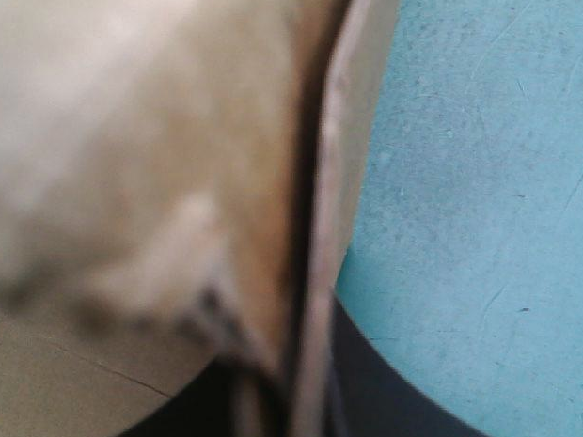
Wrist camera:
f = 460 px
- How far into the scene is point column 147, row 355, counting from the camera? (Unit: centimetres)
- Point column 147, row 355 appears at a camera distance of 21.6 centimetres.
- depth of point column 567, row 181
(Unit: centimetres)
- The estimated depth of point column 567, row 181 from the camera is 23.2 centimetres.
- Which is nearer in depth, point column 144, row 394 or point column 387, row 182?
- For point column 144, row 394 versus point column 387, row 182, closer to the camera is point column 144, row 394.
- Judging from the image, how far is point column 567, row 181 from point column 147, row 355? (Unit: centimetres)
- As the crow flies, point column 567, row 181 to point column 147, row 355 is 21.8 centimetres.
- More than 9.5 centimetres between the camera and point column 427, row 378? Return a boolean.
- True
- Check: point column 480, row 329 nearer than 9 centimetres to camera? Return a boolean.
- False
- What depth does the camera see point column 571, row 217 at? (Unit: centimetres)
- From the lens, point column 571, row 217 is about 22.6 centimetres away.
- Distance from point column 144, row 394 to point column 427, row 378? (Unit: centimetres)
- In the real scene, point column 427, row 378 and point column 144, row 394 are separated by 12.6 centimetres, point to point.
